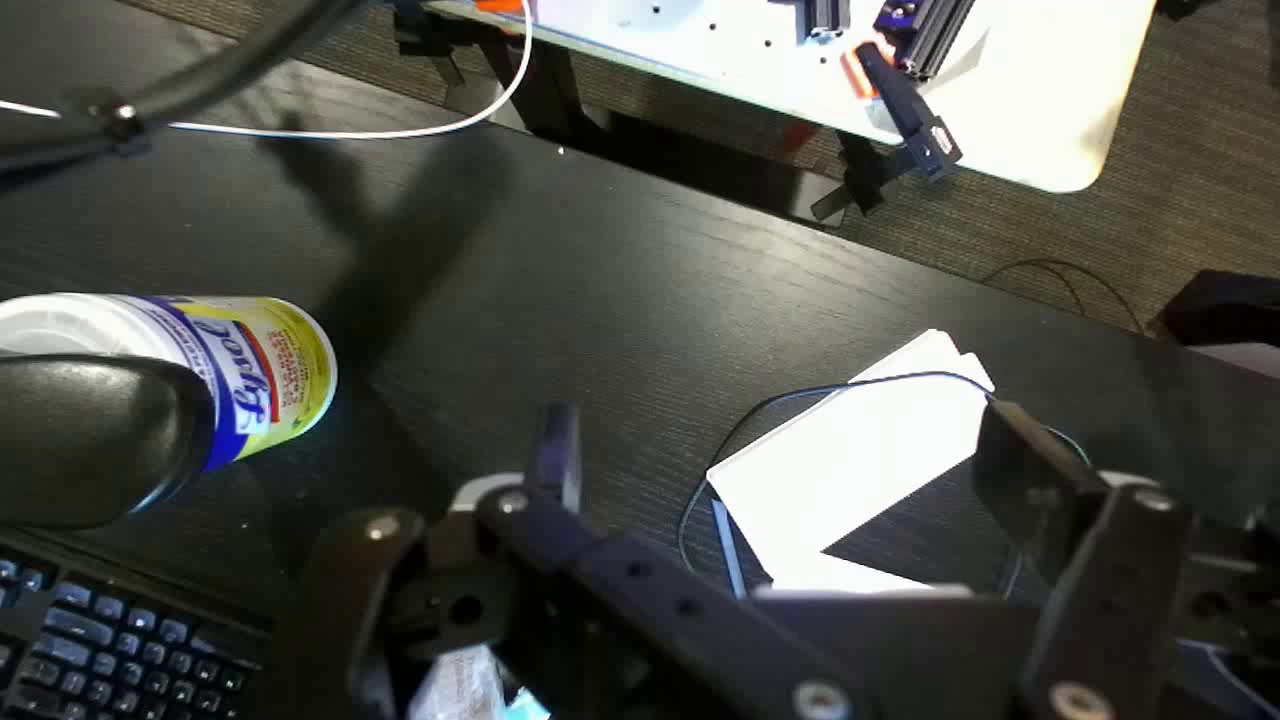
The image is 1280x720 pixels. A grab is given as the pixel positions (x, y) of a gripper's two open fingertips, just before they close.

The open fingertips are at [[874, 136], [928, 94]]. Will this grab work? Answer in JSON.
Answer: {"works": true}

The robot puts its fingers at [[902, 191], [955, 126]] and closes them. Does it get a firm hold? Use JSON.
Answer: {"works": true}

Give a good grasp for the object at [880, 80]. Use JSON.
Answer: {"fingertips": [[852, 123], [970, 122]]}

